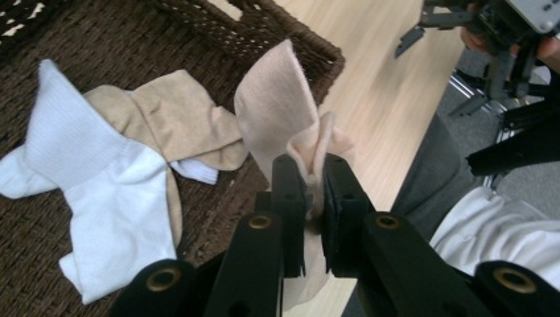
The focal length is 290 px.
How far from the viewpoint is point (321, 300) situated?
1.038 ft

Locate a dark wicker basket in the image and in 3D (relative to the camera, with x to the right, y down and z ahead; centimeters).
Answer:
[295,31], at (1.2, -9.9, 22.1)

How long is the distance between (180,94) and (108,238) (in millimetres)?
143

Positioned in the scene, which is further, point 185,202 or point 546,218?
point 546,218

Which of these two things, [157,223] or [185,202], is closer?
[157,223]

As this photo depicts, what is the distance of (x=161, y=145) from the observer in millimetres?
272

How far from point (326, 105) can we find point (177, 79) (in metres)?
0.18

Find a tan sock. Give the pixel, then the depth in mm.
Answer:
(178, 119), 277 mm

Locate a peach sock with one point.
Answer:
[278, 99]

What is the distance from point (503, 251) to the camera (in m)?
0.38

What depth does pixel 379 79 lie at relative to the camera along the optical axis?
0.39 meters

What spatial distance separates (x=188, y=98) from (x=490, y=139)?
1492 millimetres

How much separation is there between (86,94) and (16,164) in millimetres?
80

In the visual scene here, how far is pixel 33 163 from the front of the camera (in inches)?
9.14

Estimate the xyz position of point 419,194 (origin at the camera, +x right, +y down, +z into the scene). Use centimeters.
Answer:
(22.3, 5.8, 45.8)

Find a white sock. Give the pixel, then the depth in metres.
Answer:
[99, 172], 0.252 metres

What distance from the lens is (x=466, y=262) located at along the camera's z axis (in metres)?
0.40

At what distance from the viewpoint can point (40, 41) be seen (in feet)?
0.88

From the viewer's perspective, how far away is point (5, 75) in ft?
0.84

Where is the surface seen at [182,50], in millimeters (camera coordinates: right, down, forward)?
(-104, -116, 306)

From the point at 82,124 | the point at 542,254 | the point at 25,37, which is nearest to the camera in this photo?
the point at 82,124
